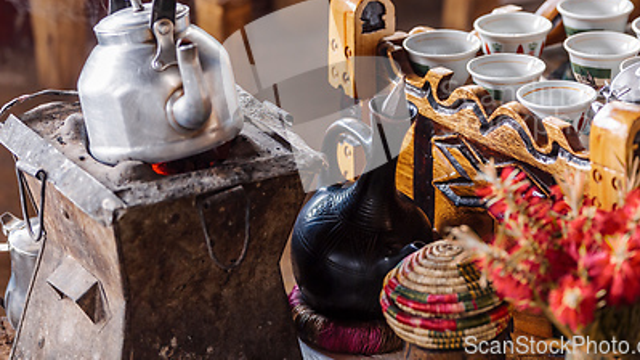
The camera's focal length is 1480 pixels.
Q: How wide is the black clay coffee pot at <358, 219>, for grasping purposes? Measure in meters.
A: 0.117 m
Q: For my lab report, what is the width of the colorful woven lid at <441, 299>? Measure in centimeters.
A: 10.4 cm
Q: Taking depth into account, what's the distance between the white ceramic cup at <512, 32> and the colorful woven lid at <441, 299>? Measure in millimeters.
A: 415 mm
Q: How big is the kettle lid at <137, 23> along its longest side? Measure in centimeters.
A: 7.8 cm
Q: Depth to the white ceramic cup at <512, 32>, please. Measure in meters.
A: 1.513 m
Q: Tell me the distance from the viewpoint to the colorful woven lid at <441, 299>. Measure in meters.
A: 1.174 m
